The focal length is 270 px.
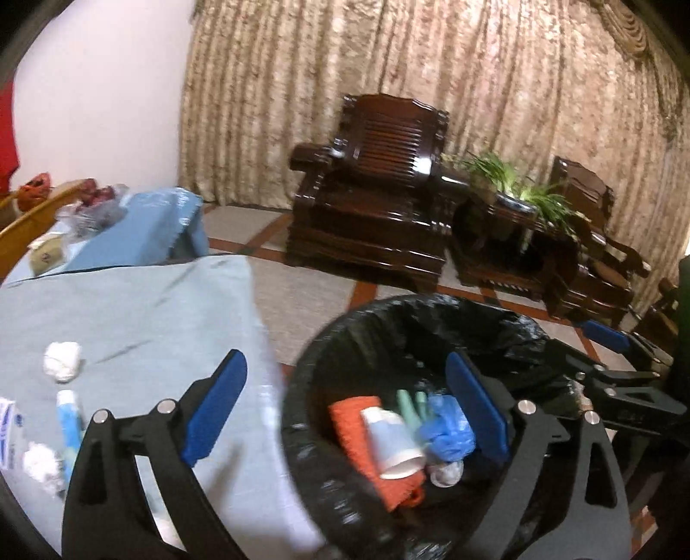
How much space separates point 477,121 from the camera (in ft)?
4.598

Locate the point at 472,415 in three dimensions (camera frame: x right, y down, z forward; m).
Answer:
(0.047, 0.050, 0.083)

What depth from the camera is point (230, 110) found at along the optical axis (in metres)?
1.674

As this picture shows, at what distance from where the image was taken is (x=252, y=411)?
20.3 centimetres

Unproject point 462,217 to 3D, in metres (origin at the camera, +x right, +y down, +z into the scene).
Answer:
(0.762, -0.435, 1.614)

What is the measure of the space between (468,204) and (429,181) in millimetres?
389

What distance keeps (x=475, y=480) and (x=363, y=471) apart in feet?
0.581

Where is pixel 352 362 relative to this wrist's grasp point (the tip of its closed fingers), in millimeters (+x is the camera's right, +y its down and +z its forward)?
(6, 57, 170)

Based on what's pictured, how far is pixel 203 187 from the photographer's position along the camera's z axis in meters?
2.045

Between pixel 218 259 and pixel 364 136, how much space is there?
1483 mm

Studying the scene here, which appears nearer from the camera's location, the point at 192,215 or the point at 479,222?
the point at 192,215

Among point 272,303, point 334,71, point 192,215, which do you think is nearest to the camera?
point 192,215

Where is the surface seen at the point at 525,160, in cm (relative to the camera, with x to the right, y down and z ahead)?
(129.5, -89.0, 145.8)

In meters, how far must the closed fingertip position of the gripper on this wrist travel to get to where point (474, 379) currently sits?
0.065

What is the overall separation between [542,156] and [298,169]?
1.730 metres

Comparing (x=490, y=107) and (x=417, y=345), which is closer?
(x=417, y=345)

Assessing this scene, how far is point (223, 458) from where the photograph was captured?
0.543 feet

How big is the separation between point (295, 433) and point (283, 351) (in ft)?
2.500

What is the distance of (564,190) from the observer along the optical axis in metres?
1.331

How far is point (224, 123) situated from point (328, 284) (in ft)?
5.541

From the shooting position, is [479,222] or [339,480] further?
[479,222]

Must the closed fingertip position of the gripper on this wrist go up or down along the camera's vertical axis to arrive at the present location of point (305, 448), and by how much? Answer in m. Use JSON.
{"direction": "down", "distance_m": 0.092}

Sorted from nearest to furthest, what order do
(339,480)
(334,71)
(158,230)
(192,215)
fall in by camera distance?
(339,480) < (158,230) < (192,215) < (334,71)

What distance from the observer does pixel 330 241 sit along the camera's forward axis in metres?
1.254

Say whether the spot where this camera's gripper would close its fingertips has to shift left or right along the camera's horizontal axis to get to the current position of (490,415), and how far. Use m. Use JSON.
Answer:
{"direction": "right", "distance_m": 0.047}

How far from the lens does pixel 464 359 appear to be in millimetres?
98

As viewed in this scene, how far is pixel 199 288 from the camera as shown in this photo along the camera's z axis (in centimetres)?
34.2
